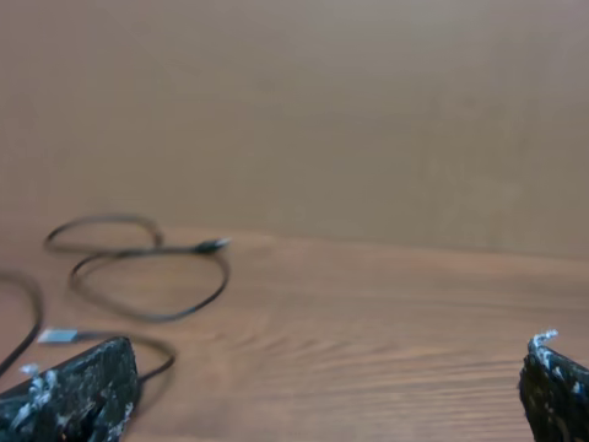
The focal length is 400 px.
Prompt: What is the Euclidean distance between the surface at (x=301, y=297) and the surface at (x=47, y=141) (inches)?
Response: 17.9 inches

Prompt: How far away does the surface at (x=169, y=146) sit from the point where this was shot (inches)?
Response: 24.3 inches

Prompt: Tell me: the surface at (x=301, y=297) or the surface at (x=47, y=141), which is nearer the camera?
Response: the surface at (x=301, y=297)

